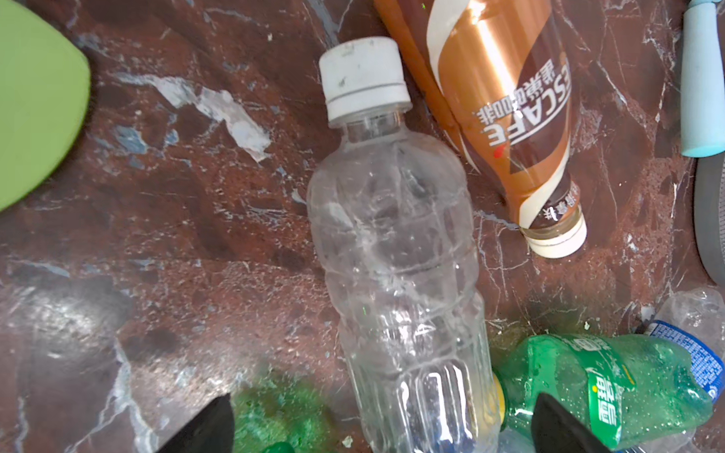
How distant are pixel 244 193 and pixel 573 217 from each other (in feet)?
0.543

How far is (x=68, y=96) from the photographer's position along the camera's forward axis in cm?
11.7

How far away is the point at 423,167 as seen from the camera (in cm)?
11.3

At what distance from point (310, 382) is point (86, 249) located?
10.5cm

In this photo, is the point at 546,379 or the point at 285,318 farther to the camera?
the point at 546,379

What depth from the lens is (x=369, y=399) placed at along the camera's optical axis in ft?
0.421

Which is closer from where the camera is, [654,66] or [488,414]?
[488,414]

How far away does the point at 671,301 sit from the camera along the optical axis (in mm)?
266

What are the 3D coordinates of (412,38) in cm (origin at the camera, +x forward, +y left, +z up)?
(12.5, -1.9, 6.6)

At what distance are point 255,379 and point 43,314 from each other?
0.262ft

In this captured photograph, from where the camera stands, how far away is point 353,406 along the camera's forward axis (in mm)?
177

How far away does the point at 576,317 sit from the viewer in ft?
0.779

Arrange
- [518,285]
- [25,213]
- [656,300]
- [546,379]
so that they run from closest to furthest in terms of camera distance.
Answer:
[25,213] < [546,379] < [518,285] < [656,300]

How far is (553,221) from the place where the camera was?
6.69 inches

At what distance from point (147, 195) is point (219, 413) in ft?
0.275

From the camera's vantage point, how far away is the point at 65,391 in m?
0.131

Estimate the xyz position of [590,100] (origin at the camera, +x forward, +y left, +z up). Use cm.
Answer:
(21.6, -15.3, 7.9)

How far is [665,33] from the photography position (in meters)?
0.238

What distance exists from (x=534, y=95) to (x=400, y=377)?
0.360 feet

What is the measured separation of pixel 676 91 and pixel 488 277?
0.222 meters

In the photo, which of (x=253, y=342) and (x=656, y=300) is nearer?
(x=253, y=342)

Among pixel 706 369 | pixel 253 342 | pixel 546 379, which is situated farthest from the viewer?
pixel 706 369

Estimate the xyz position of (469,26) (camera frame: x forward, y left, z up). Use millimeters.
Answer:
(113, -37, 64)
